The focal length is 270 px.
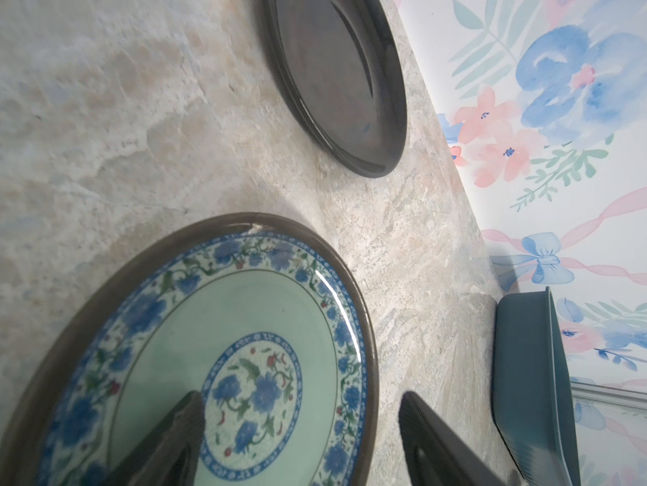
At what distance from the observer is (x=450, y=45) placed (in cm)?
34.6

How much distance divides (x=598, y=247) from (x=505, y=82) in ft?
1.051

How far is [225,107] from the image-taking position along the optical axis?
12.4 centimetres

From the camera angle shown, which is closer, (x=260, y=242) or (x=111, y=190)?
(x=111, y=190)

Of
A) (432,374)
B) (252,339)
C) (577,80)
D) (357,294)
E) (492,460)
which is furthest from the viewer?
(492,460)

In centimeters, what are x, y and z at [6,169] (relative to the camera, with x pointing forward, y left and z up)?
(6.8, 8.7, 1.9)

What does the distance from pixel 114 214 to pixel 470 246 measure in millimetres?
438

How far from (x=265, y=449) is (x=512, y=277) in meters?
0.629

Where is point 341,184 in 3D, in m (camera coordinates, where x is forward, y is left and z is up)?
(0.188, -0.012, 0.037)

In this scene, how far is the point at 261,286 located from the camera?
11.9 centimetres

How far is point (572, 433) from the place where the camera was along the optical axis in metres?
0.578

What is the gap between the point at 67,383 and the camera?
6.8cm

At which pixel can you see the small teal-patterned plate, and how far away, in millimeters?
[225,357], 106 millimeters

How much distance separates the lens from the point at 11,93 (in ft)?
0.234

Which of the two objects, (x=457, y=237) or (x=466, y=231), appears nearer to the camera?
(x=457, y=237)

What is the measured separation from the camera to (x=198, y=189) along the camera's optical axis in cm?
11.0

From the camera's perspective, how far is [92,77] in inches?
3.40

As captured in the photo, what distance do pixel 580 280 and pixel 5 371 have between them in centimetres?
73.4
